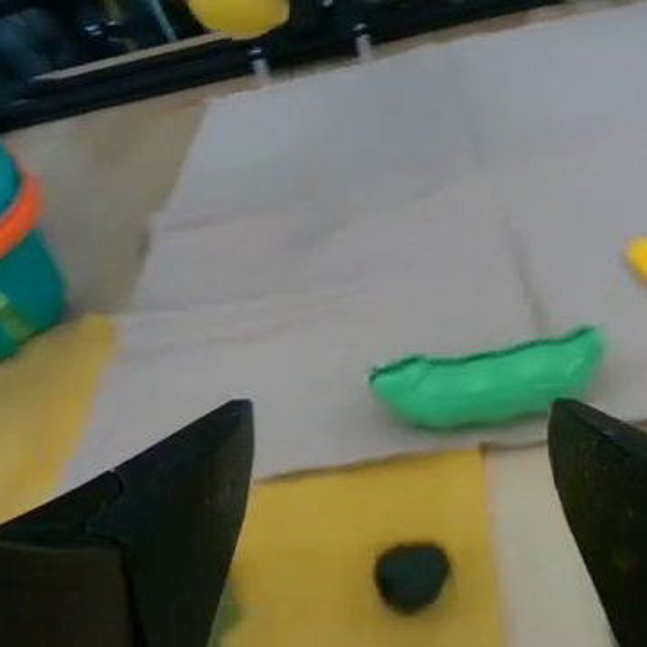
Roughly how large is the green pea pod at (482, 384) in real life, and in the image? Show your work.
Actual size ≈ 8.4 cm
Edges: (382, 402), (595, 366)
Apparent size = √((595 − 382)² + (402 − 366)²) = 216 px
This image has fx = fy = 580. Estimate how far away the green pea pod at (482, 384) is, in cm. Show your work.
Depth = focal length × actual size ÷ apparent size = 580 × 8.4 ÷ 216 = 22.6 cm
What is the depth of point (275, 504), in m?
0.238
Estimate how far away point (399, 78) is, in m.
0.512
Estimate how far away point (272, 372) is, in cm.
29.1
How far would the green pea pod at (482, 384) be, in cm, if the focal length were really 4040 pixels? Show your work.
Depth = focal length × actual size ÷ apparent size = 4040 × 8.4 ÷ 216 = 157.1 cm
